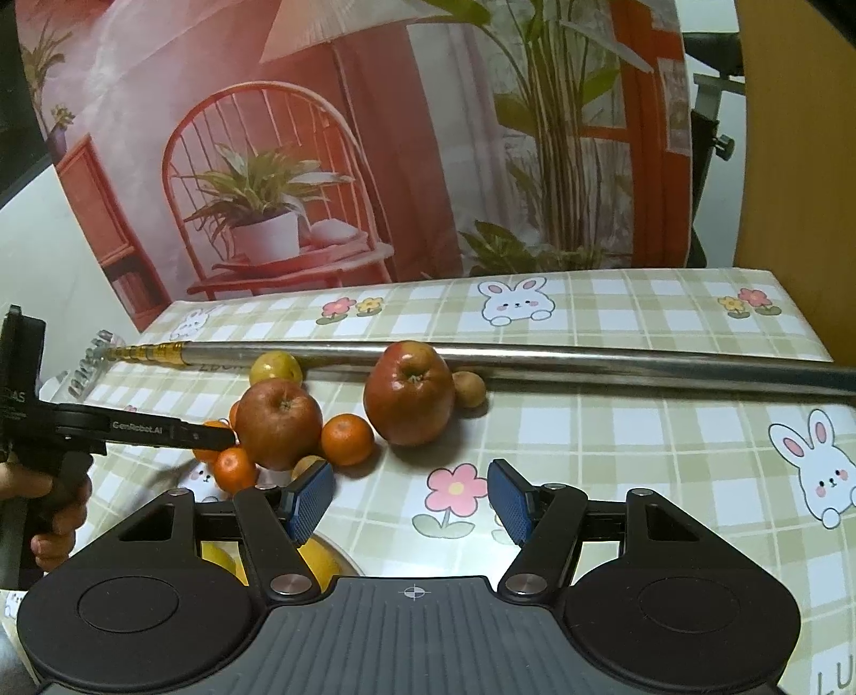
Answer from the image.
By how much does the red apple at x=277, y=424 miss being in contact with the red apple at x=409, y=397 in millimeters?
34

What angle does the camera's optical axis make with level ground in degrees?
37

